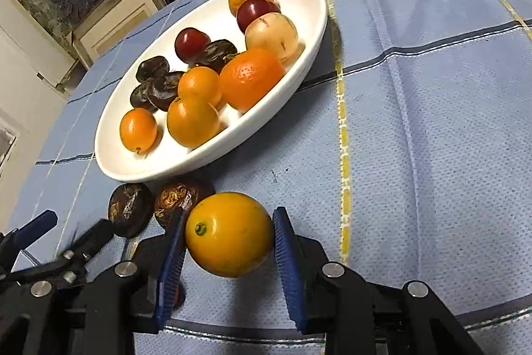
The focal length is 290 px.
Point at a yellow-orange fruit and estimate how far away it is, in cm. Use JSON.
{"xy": [229, 233], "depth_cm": 10.7}
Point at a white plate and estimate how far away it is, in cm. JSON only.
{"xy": [304, 10], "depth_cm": 22.6}
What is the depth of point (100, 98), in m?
0.480
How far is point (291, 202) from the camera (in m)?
0.157
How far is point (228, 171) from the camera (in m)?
0.198
